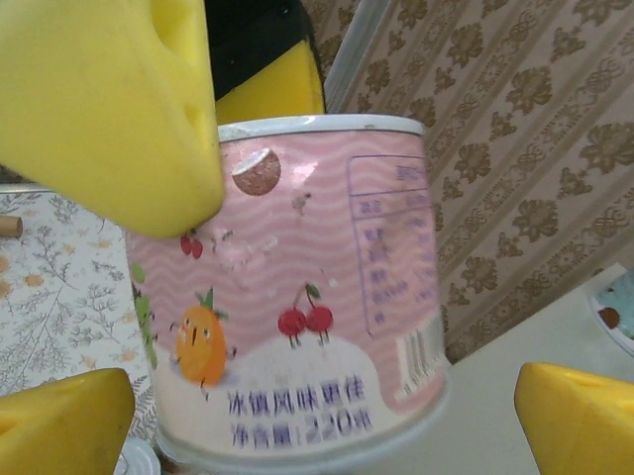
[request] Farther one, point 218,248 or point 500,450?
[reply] point 500,450
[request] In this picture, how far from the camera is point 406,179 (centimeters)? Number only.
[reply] 7.3
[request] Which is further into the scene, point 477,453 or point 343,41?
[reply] point 343,41
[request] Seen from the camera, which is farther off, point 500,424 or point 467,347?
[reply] point 467,347
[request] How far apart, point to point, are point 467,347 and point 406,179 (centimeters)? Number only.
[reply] 71.8
